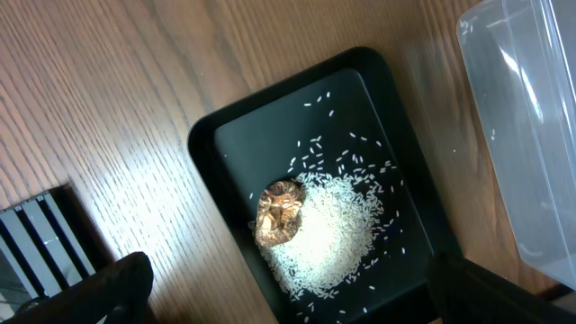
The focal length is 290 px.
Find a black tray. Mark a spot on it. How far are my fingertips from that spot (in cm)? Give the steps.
Where the fingertips would meet: pixel (286, 266), depth ≈ 9.5 cm
Black tray: pixel (261, 135), depth ≈ 28.6 cm
Ahead = object depth - fingertip depth = 28.6 - 9.5 = 19.1 cm
Right of the fingertips ≈ -2.7 cm
Down from the fingertips ≈ -6.0 cm
Distance = sqrt(ahead^2 + right^2 + down^2) = sqrt(19.1^2 + (-2.7)^2 + (-6.0)^2) = 20.2 cm
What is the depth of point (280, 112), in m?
0.286
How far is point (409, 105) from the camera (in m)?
0.303
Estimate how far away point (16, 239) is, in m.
0.259
